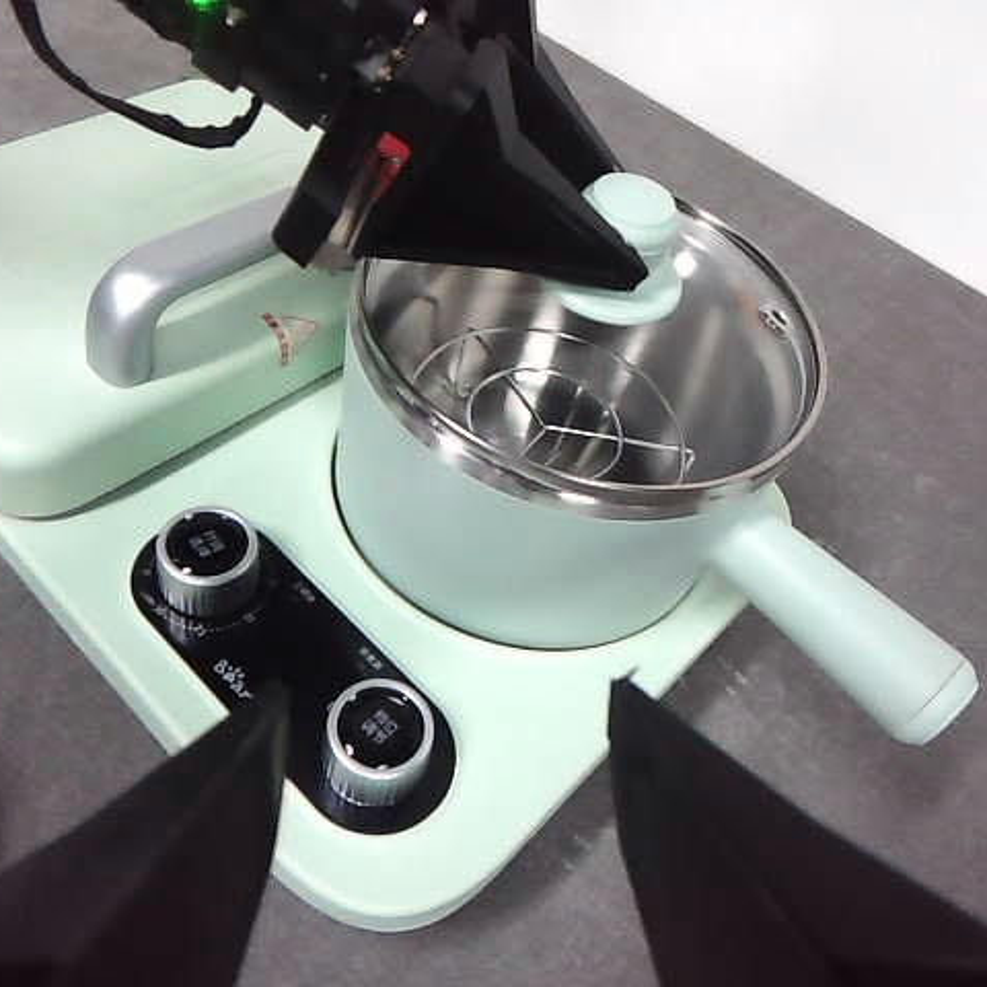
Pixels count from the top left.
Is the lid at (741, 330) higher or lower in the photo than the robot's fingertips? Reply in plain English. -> In the photo, the lid at (741, 330) appears higher than the robot's fingertips.
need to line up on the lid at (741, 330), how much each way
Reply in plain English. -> 10.4 centimeters to the right and 0.6 centimeters up, then it's aligned.
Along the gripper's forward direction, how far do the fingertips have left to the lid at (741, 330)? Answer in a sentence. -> That'd be 22.4 centimeters.
